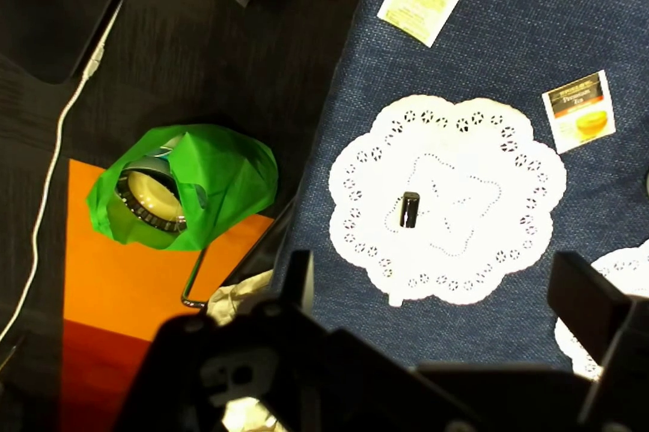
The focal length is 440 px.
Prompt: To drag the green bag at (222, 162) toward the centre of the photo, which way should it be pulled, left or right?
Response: Right.

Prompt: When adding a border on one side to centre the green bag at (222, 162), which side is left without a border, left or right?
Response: Right.

